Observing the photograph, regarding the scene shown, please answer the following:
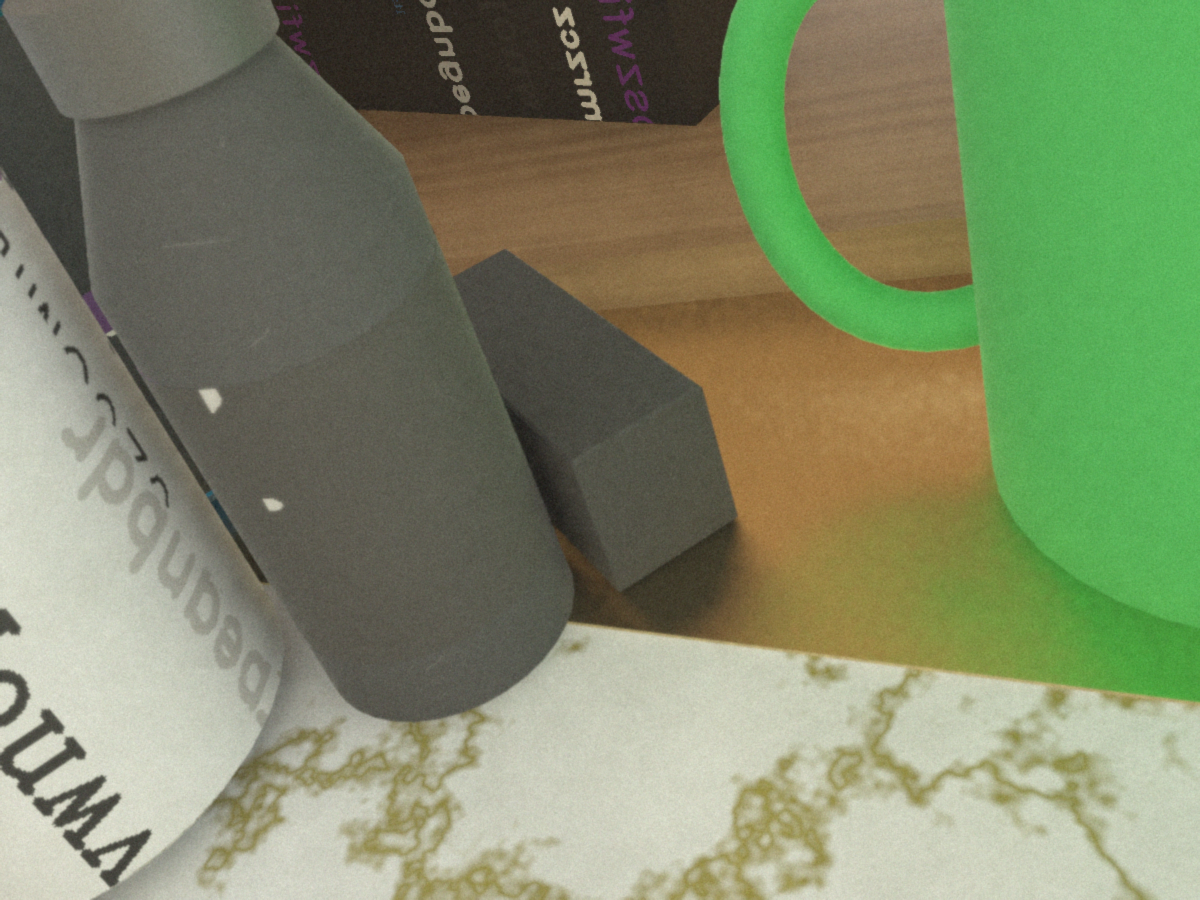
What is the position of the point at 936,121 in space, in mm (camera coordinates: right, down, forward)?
(77, -76, 288)

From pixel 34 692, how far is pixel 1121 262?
0.15 meters

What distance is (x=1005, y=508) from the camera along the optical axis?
0.21m

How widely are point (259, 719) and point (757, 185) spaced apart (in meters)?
0.12

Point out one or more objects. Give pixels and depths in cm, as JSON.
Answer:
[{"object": "bottle", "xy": [306, 346], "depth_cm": 16.2}]

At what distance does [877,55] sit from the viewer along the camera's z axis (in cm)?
32.3

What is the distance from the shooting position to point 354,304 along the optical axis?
0.16 metres

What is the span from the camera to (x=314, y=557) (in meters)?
0.18

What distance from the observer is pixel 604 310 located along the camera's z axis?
290mm

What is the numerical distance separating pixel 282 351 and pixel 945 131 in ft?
0.59

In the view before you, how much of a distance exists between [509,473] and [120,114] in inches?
3.02

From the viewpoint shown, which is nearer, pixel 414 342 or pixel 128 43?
pixel 128 43

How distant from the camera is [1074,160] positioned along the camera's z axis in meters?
0.15

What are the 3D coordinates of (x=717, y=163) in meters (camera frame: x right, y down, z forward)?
(0.028, -0.069, 0.301)

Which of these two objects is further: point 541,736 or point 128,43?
point 541,736

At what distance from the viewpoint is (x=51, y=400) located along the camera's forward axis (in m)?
0.17

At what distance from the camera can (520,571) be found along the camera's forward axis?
20.1cm

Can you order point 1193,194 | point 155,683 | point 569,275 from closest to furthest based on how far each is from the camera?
point 1193,194, point 155,683, point 569,275
